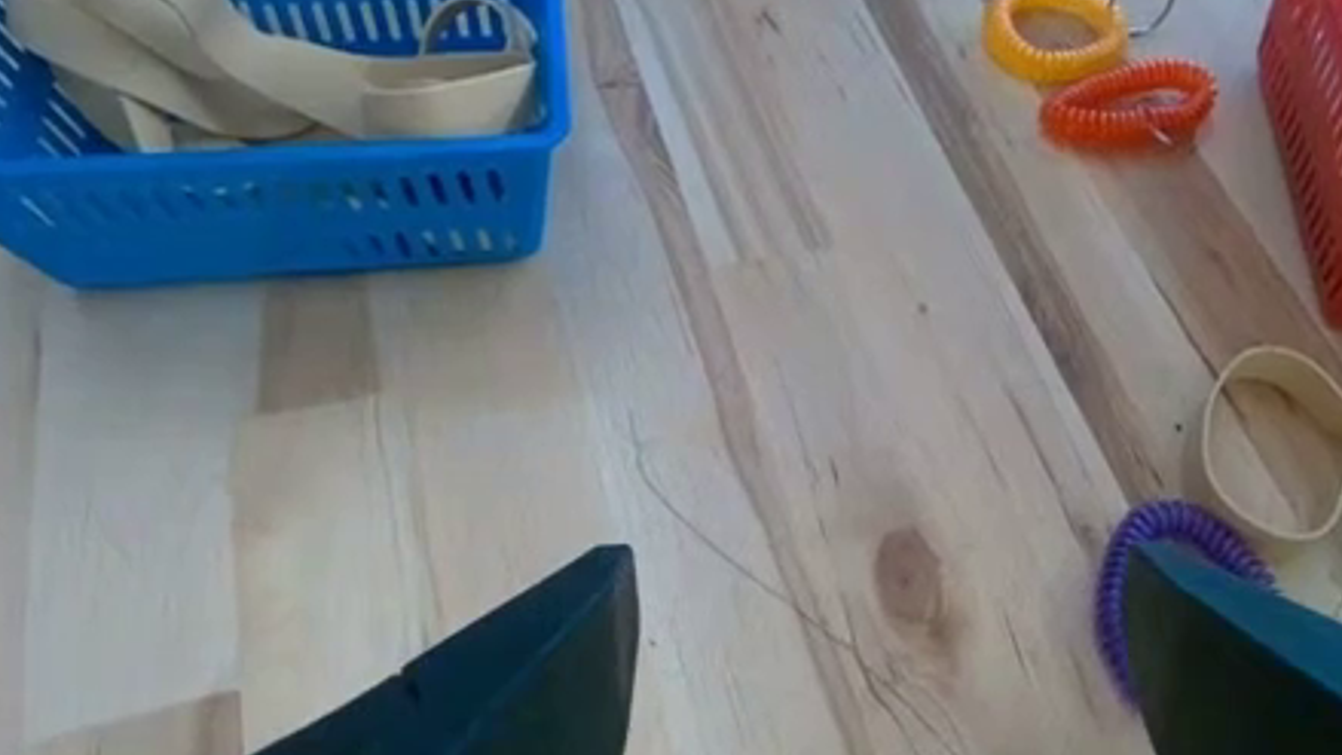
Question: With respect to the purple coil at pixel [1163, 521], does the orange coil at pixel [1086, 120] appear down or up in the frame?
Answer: Up.

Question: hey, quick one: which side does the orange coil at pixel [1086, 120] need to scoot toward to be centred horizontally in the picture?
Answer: Left.

